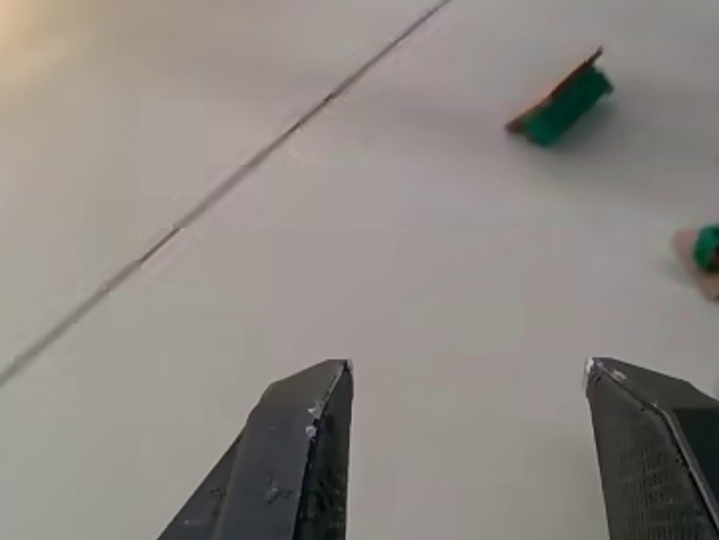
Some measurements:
[request] am i right that the spot at pixel (334, 400) is further from camera than the spot at pixel (642, 221)
[reply] No
[request] depth from camera for the spot at pixel (525, 193)
A rough figure will do.
[reply] 29 cm
[request] depth from camera for the spot at pixel (656, 227)
A rough figure will do.
[reply] 28 cm
[request] The spot at pixel (193, 221) is how far from the camera? A rough figure will do.
[reply] 30 cm
